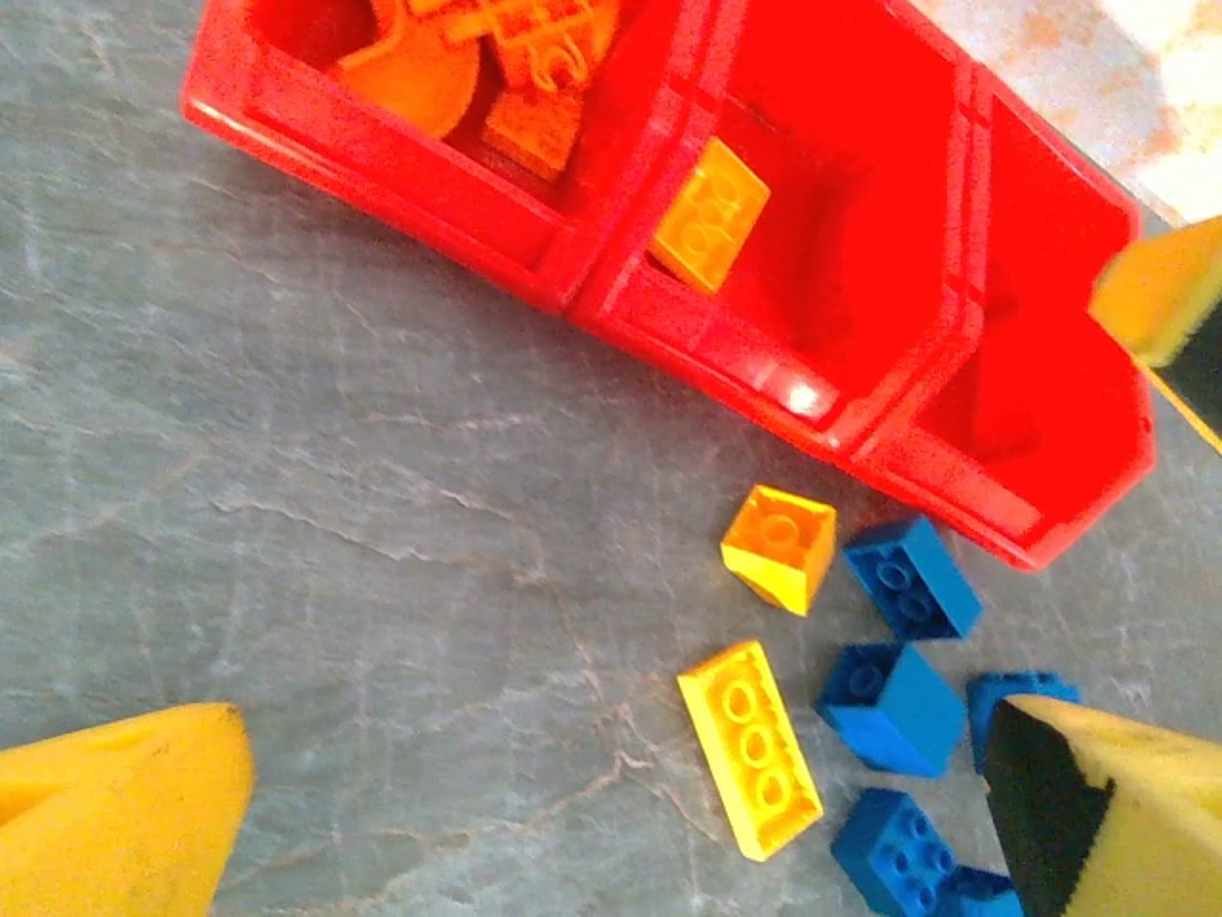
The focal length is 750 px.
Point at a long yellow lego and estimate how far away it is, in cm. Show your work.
Location: (732, 696)
Edges: (717, 656), (786, 842)
Apparent span = √((786 - 717)² + (842 - 656)²) = 198 px
Real span ≈ 6.7 cm
Depth = focal length × real span / apparent span = 750 × 6.7 / 198 = 25.4 cm
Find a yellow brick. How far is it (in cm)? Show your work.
Location: (778, 545)
Edges: (758, 593), (799, 496)
Apparent span = √((799 - 758)² + (593 - 496)²) = 105 px
Real span ≈ 3.9 cm
Depth = focal length × real span / apparent span = 750 × 3.9 / 105 = 27.9 cm
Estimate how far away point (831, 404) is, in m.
0.272
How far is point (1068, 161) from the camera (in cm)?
33.7
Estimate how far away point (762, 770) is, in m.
0.258
